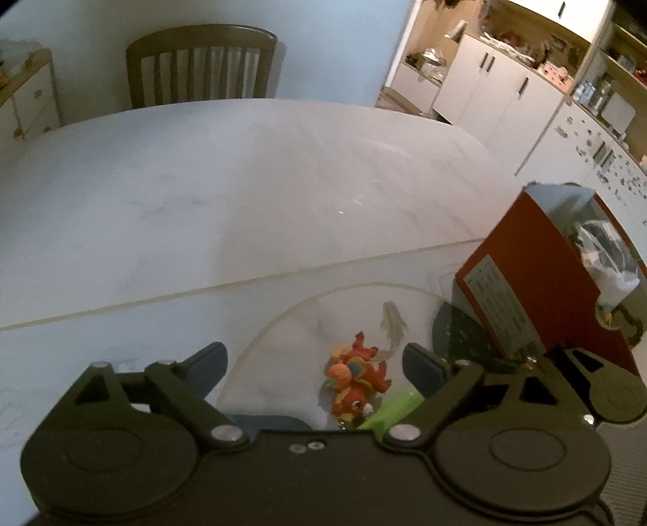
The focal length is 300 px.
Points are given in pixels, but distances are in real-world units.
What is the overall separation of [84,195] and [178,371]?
235 mm

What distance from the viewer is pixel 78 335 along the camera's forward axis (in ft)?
0.499

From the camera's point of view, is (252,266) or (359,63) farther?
(359,63)

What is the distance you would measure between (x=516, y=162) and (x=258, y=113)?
2030 millimetres

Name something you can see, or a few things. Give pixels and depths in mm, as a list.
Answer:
- wooden slatted chair (202,65): 722 mm
- pale marble-look table (243,194): 255 mm
- matt orange cardboard box (538,283): 176 mm

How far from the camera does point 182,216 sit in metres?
0.227

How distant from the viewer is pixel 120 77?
26.29 inches

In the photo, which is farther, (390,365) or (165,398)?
(390,365)

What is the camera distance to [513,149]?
5.369 ft

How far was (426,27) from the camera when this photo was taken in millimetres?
1980

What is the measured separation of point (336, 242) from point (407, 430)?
0.195m

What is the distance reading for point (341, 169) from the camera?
30.8 cm

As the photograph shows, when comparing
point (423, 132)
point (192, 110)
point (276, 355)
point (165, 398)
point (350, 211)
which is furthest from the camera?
point (423, 132)

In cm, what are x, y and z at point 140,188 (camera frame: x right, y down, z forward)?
(-16.4, -8.0, 23.5)

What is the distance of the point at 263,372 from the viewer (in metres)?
0.174

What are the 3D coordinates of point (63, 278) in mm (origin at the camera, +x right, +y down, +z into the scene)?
(-195, 2, 169)

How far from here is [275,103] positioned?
371 millimetres

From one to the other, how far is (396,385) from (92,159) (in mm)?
366
